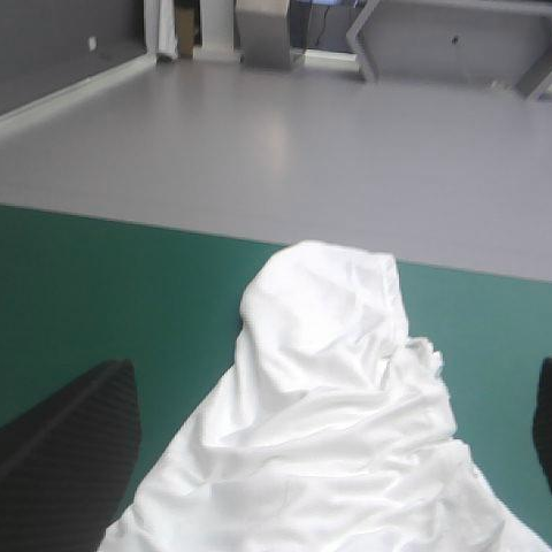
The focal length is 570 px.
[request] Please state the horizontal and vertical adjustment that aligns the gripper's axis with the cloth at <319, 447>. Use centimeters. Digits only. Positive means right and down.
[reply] [-0.8, +22.4]
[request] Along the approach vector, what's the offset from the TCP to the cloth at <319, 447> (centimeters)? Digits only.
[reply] 25.2
